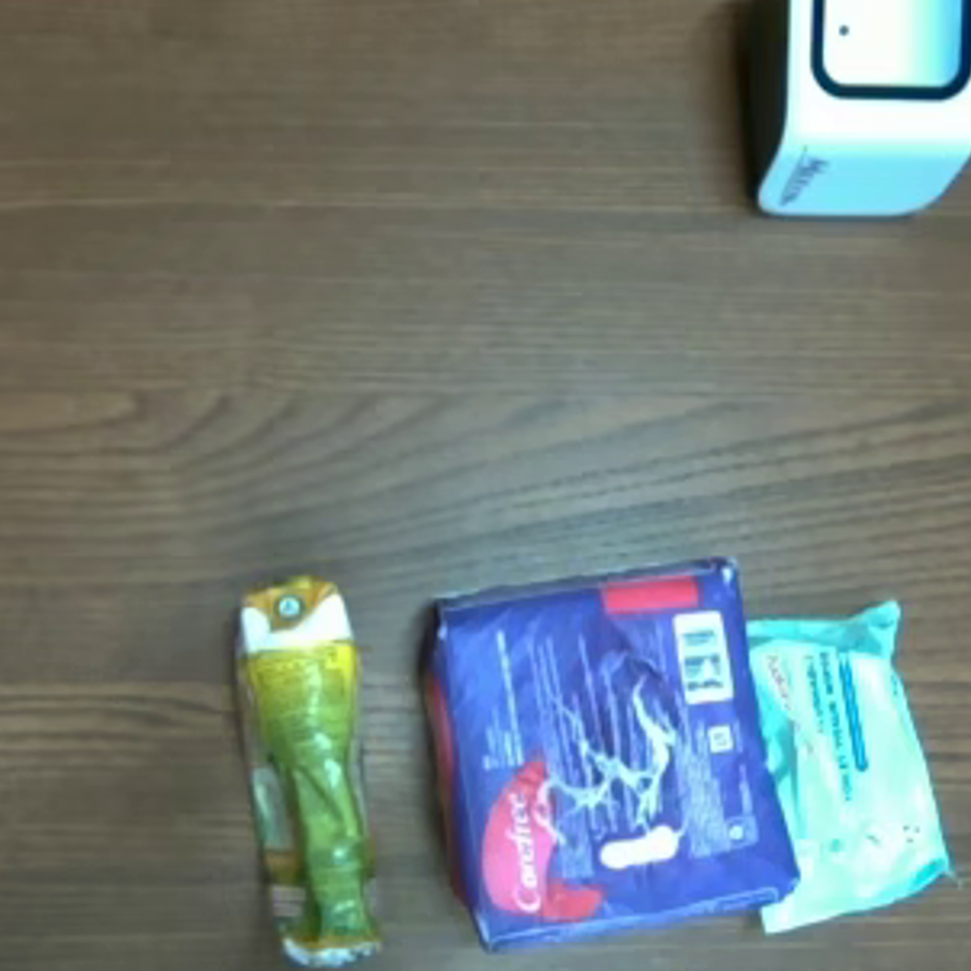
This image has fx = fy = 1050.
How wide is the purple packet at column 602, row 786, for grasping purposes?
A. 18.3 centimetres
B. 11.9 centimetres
B.
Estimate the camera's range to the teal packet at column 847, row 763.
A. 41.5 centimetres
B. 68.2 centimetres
A.
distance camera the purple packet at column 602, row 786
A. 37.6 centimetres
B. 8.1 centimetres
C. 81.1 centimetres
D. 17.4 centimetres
A.
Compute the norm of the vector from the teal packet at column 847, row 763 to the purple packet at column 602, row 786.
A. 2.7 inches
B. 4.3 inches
B.
